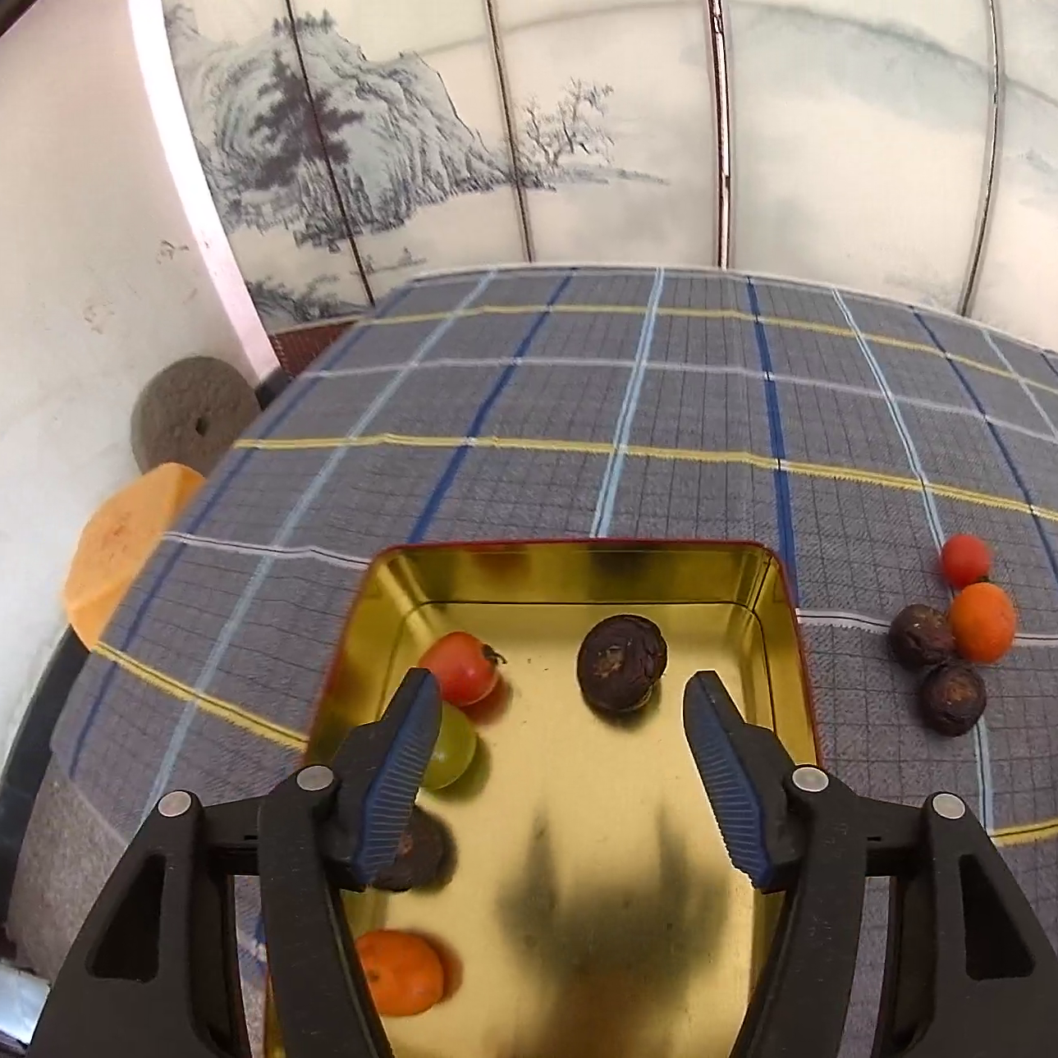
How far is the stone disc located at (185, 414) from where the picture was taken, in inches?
47.3 in, roughly.
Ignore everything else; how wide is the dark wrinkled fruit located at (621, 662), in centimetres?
Something like 3.7 cm.
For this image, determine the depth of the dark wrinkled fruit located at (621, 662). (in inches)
Depth: 7.9 in.
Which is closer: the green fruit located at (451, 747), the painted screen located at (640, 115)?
That's the green fruit.
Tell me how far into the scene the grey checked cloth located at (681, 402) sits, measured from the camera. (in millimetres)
That's 352 mm.
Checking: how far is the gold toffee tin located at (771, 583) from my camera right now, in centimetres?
20.1 cm, roughly.
